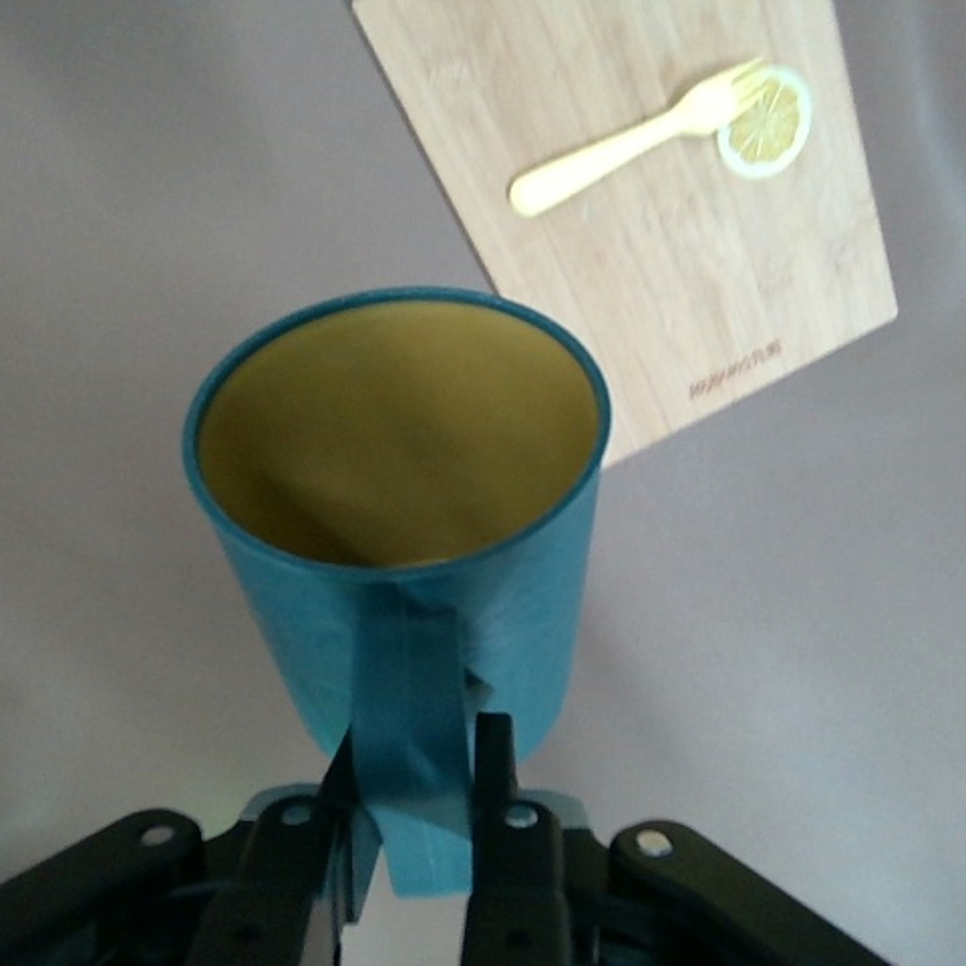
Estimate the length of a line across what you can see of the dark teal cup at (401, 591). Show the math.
Actual size ≈ 6.8 cm
Endpoints: (272, 653), (594, 500)
Size in the image = √((594 − 272)² + (653 − 500)²) = 357 px
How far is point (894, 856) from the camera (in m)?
0.91
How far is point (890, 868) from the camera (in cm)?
92.5
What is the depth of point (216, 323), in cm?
48.4
